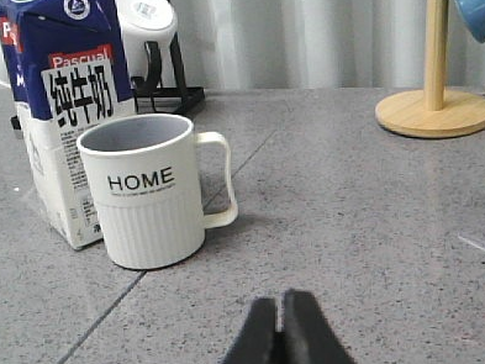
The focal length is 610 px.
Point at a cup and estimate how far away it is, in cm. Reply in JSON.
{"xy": [138, 158], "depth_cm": 41.2}
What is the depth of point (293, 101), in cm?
79.4
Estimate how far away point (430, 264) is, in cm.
42.4
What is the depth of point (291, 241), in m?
0.471
